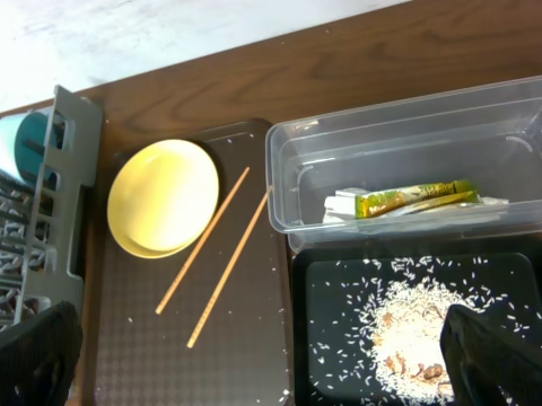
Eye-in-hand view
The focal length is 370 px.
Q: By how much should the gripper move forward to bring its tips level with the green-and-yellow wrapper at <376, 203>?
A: 0.317 meters
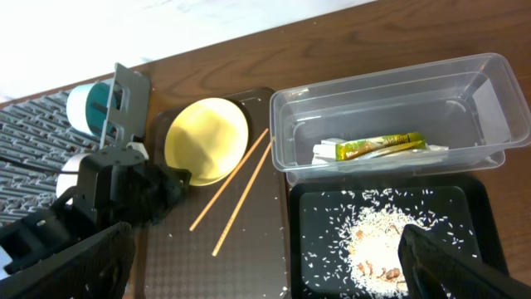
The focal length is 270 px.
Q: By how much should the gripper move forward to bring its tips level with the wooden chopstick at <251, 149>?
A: 0.401 meters
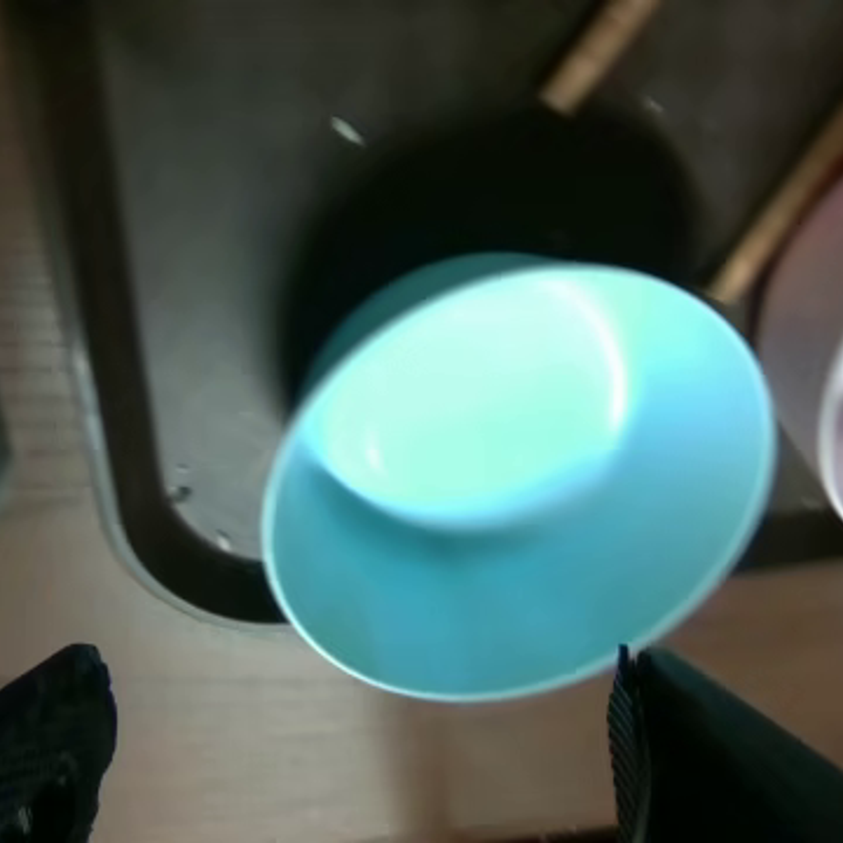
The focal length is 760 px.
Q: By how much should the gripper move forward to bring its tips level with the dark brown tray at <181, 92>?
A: 0.105 meters
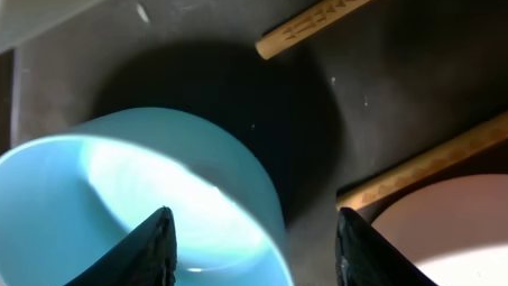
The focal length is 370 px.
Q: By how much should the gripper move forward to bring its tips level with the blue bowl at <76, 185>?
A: 0.064 meters
